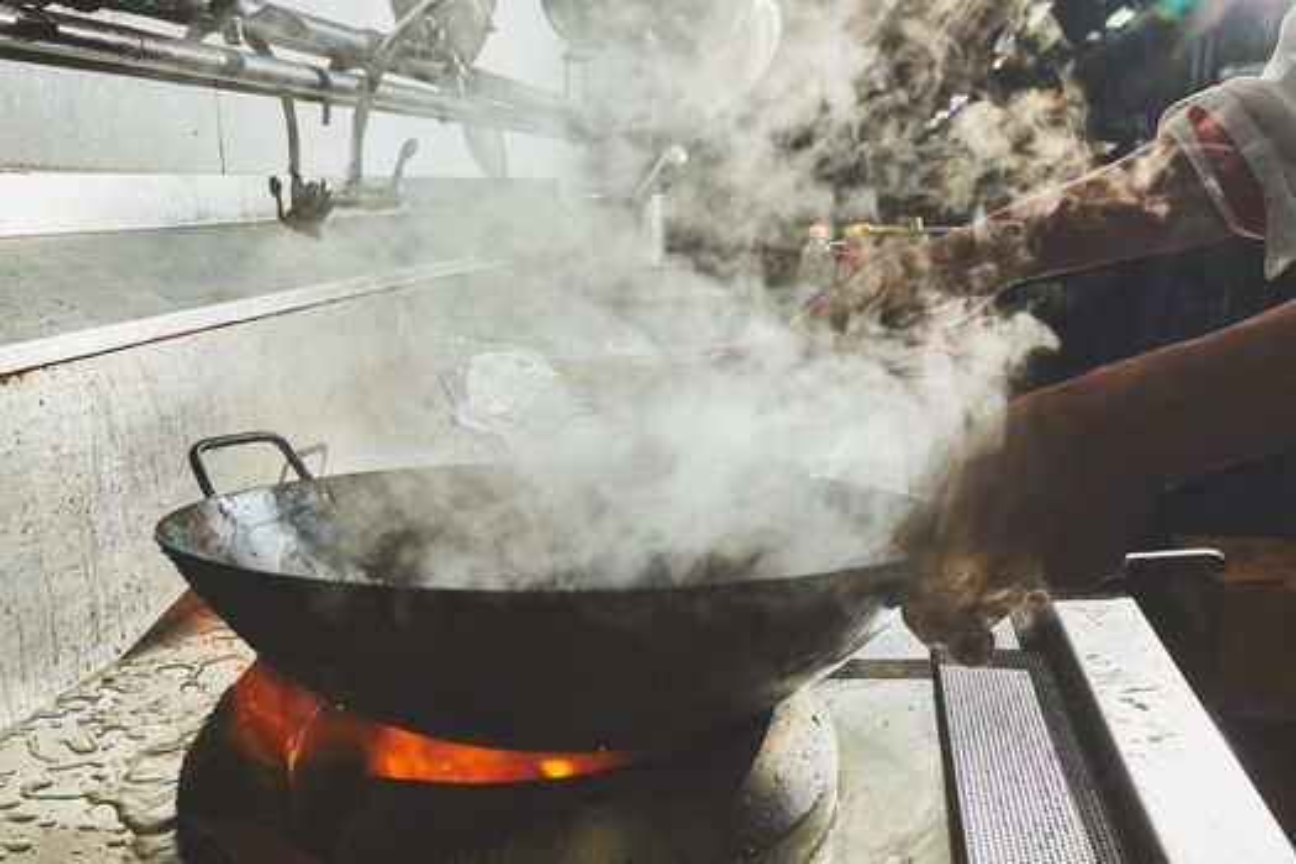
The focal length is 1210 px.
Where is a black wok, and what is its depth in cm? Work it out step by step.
Location: (504, 633)
Opposite edges: (171, 559), (838, 662)
Span in the image = √((838 − 171)² + (662 − 559)²) = 675 px
Physical span ≈ 38.6 cm
Depth = focal length × physical span / span in the image = 1210 × 38.6 / 675 = 69.2 cm
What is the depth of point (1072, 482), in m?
0.71
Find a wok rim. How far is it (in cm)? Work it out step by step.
Location: (457, 588)
Opposite edges: (154, 536), (902, 566)
Span in the image = √((902 − 154)² + (566 − 536)²) = 749 px
Physical span ≈ 43.4 cm
Depth = focal length × physical span / span in the image = 1210 × 43.4 / 749 = 70.1 cm
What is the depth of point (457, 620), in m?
0.66
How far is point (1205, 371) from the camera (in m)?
0.74
